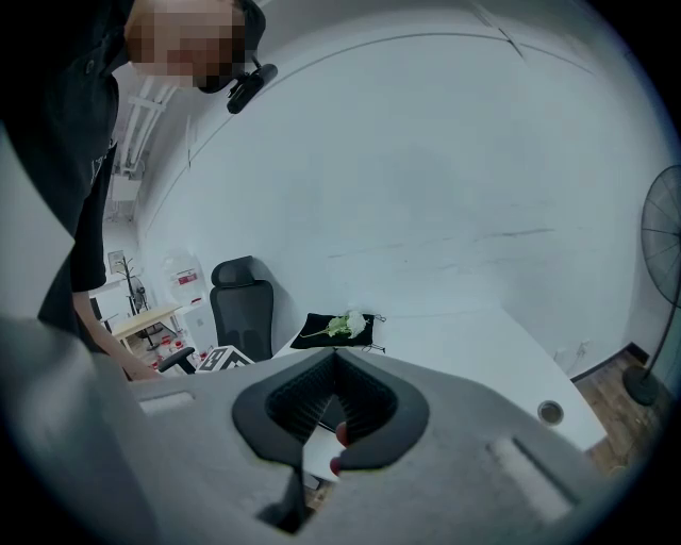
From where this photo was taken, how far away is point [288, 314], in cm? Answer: Approximately 88.9 cm.
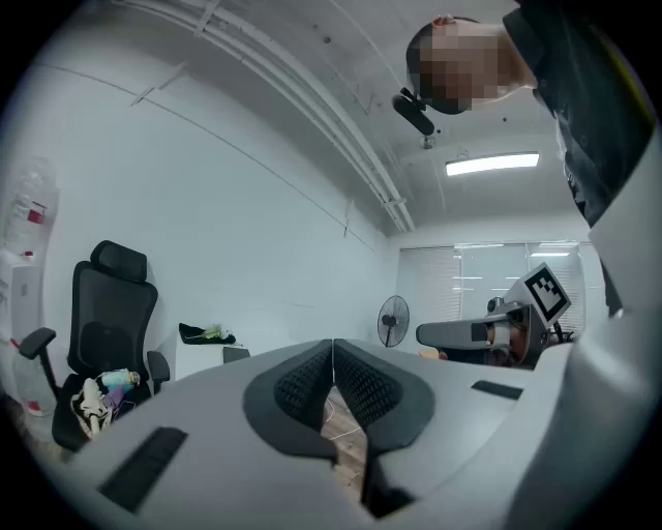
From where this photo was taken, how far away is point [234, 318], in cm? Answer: Approximately 100.8 cm.
